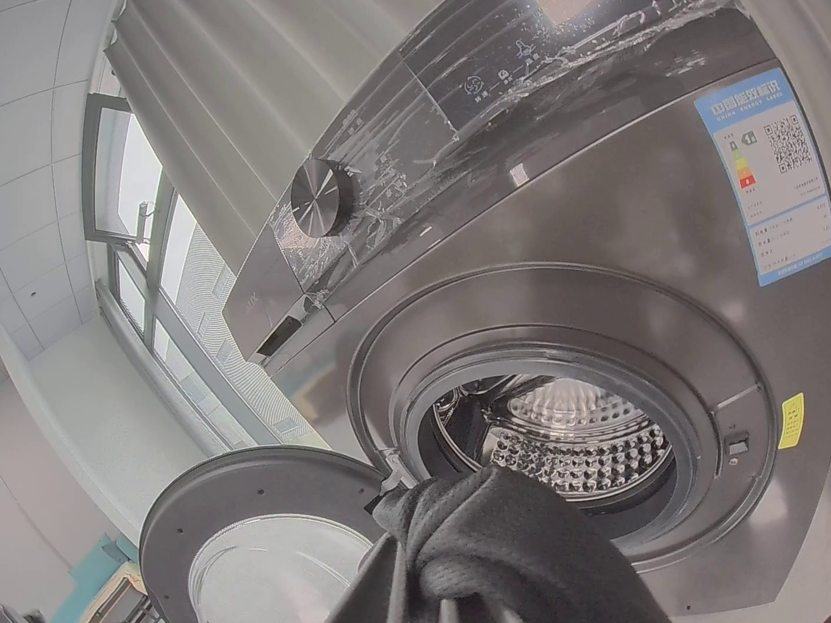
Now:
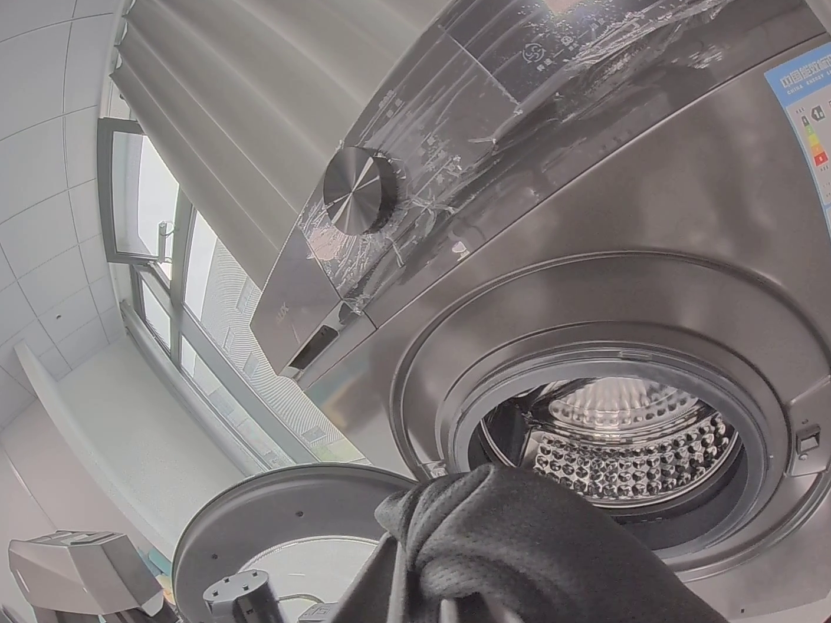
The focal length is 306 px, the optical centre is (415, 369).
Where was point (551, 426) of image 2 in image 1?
[509, 423]
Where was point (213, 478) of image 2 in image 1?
[179, 459]
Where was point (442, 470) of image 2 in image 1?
[396, 457]
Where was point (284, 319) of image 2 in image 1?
[253, 308]
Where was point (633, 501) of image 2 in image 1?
[581, 495]
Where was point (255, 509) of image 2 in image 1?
[219, 486]
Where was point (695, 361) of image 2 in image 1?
[618, 364]
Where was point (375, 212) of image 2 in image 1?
[333, 219]
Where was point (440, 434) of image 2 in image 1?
[393, 421]
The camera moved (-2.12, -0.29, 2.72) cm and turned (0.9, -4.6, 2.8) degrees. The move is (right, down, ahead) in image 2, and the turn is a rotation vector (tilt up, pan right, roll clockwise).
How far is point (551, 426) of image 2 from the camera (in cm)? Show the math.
In image 1: (509, 423)
Lens distortion: too large to triangulate
Depth by eye ≈ 59.6 cm
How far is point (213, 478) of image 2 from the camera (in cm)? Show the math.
In image 1: (179, 459)
Lens distortion: too large to triangulate
Depth by eye ≈ 299.9 cm
